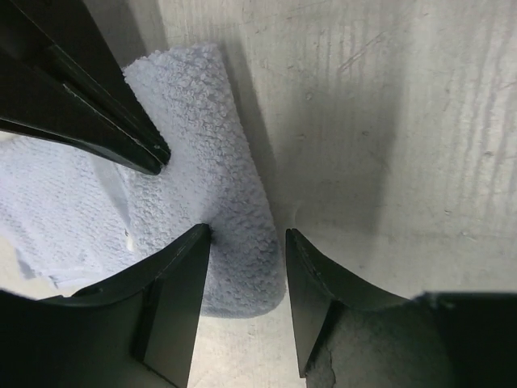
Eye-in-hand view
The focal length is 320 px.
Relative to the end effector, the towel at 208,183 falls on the left.
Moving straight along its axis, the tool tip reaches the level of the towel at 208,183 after 1.4 cm.
